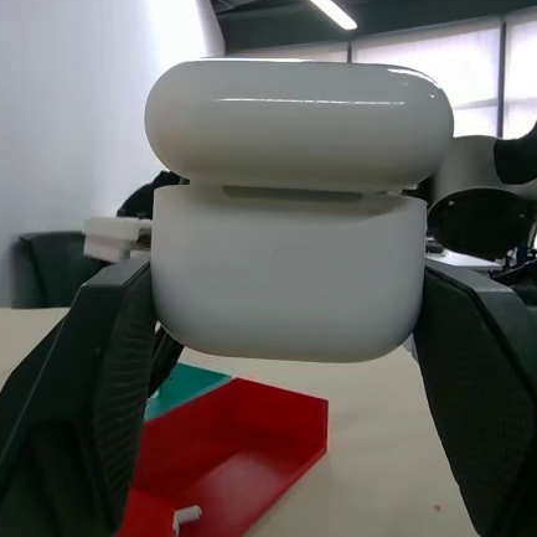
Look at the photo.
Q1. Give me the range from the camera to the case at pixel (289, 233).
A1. 3.4 in.

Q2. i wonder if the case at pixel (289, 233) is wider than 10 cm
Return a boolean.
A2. False

